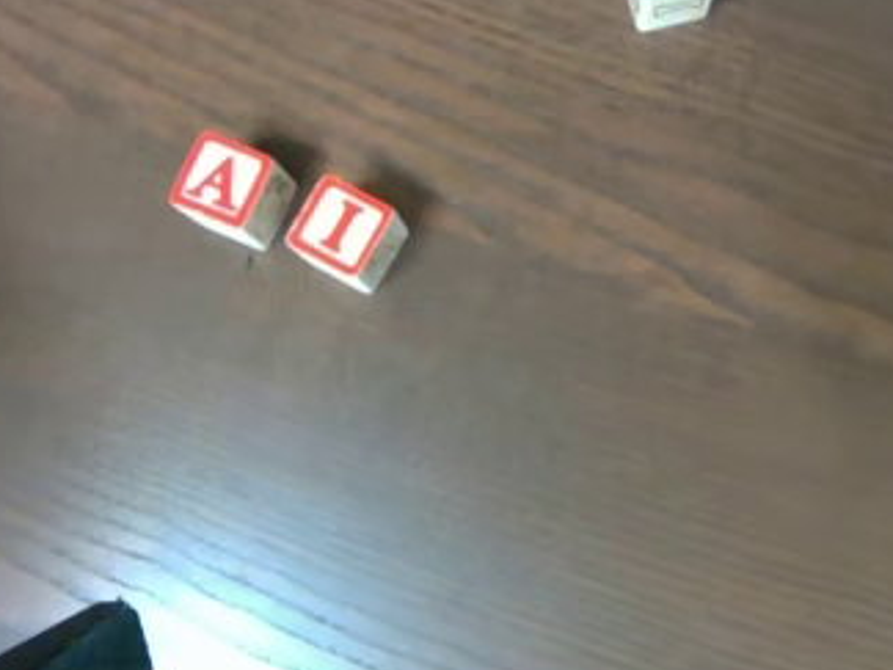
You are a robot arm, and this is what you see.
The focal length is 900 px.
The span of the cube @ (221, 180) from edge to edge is 3.8 centimeters.
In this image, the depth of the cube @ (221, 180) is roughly 32.5 centimeters.
